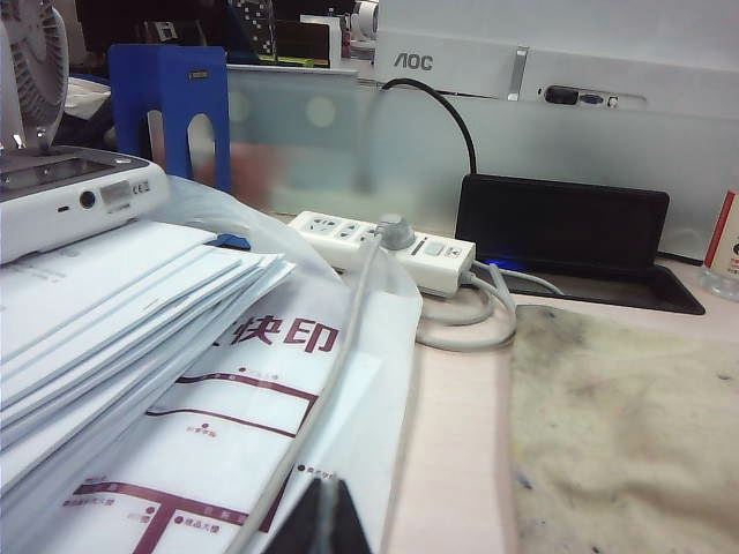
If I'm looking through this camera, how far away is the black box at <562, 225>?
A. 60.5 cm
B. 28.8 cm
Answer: A
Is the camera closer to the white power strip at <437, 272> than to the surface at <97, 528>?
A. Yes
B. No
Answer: B
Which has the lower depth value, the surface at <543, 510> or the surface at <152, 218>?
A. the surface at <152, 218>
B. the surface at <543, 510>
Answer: B
